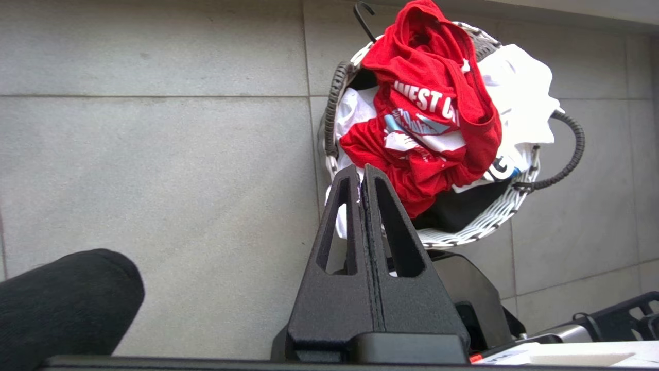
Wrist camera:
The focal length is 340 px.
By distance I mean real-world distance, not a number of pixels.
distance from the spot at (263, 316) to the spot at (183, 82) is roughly 21.6 inches
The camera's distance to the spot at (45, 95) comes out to 24.6 inches.
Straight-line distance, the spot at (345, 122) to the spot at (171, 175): 16.5 inches.
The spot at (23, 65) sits 24.1 inches from the camera.
